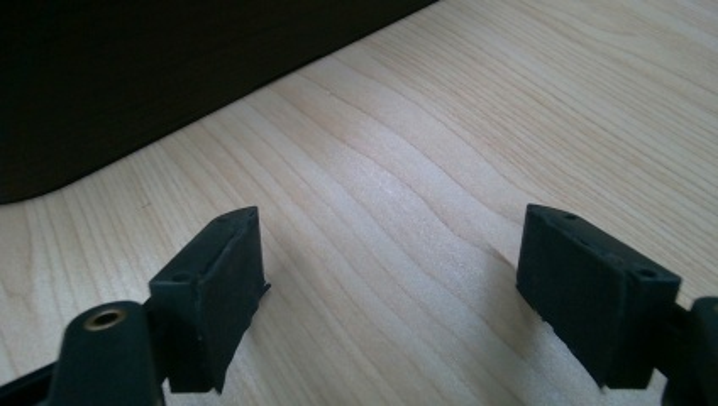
**Question:** Estimate the distance between the camera and the spot at pixel (x=200, y=76).
**Answer:** 121 mm

**Question:** which is deeper the spot at pixel (x=222, y=247) or the spot at pixel (x=461, y=234)
**Answer:** the spot at pixel (x=461, y=234)

**Question:** I'm checking: the spot at pixel (x=537, y=293) further than 100 mm from the camera? (yes/no)
**Answer:** no

**Question:** What's the camera's distance to the spot at pixel (x=698, y=247)?
**Answer:** 108 mm

